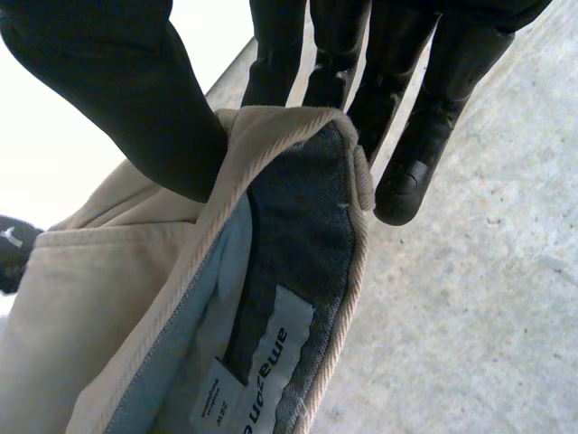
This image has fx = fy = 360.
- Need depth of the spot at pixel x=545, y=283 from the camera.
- That's 63 centimetres.
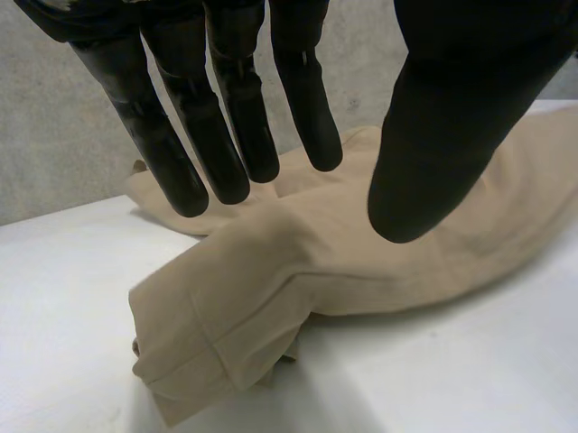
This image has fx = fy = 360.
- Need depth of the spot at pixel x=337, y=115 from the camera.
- That's 78 centimetres.
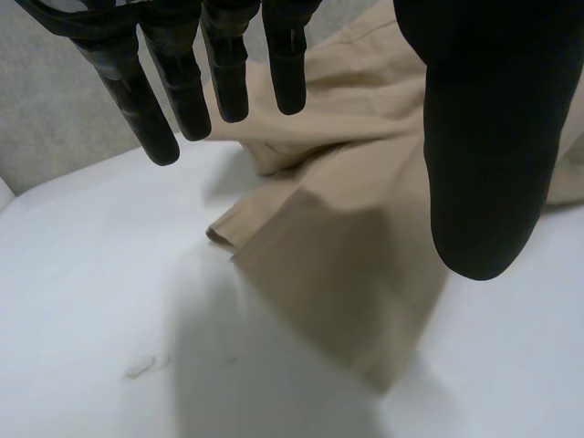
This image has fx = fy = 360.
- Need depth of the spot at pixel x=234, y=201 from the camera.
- That's 34 centimetres.
